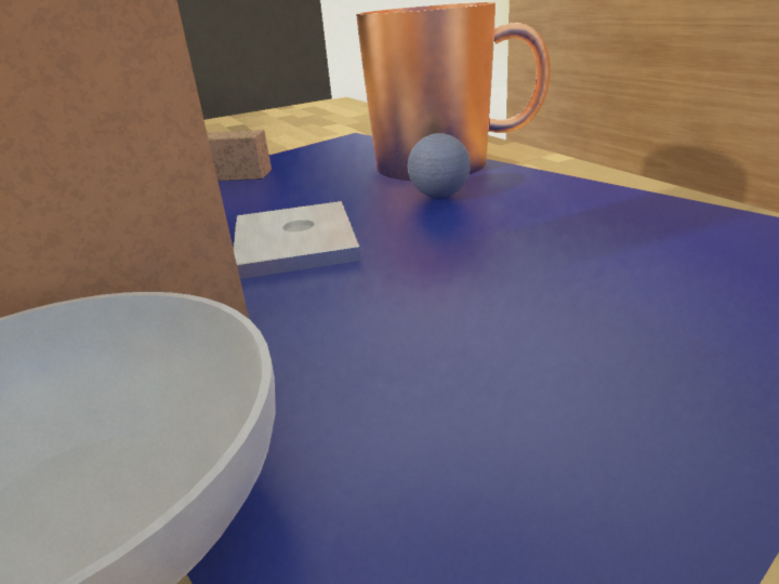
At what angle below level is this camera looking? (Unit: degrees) 28 deg
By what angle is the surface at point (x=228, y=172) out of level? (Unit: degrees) 90 deg
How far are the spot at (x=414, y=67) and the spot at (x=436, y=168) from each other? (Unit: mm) 72 millimetres
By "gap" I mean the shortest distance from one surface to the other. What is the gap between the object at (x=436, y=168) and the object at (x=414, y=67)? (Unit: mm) 12 millimetres
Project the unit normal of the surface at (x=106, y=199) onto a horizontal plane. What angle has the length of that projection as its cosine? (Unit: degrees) 0 deg
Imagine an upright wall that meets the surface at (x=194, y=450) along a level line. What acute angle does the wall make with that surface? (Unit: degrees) 63 deg
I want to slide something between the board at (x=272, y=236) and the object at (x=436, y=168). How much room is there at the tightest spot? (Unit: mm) 47 millimetres
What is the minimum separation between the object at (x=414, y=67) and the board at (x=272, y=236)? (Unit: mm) 71 millimetres
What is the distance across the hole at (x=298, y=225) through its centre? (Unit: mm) 18 millimetres
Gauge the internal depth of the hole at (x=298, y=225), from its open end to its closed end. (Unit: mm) 3 millimetres
